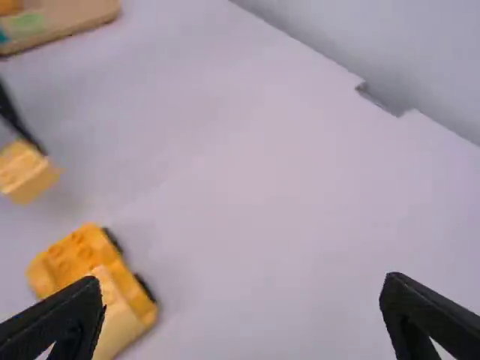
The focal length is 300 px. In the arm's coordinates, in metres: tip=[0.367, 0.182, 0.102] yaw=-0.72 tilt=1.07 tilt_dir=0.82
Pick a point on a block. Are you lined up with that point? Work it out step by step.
Block: pixel (27, 172)
Where the gripper would land if lowered straight down: (234, 345)
Gap right in the image ≈ -0.139 m
Gap up in the image ≈ 0.090 m
Image right, in the arm's axes = (cos(yaw), sin(yaw)) = (cos(-0.72), sin(-0.72)) = (0.752, -0.659)
Image up, in the arm's axes = (-sin(yaw), cos(yaw)) = (0.659, 0.752)
Move = gap right · image right + gap up · image up = -0.139 · (0.752, -0.659) + 0.090 · (0.659, 0.752) = (-0.045, 0.159) m
Goal = tip + move = (0.367, 0.182) + (-0.045, 0.159) = (0.322, 0.341) m
Length of the move = √((-0.045)² + 0.159²) = 0.165 m
Lined up (within 0.02 m)? 0.165 ≥ 0.02, so no
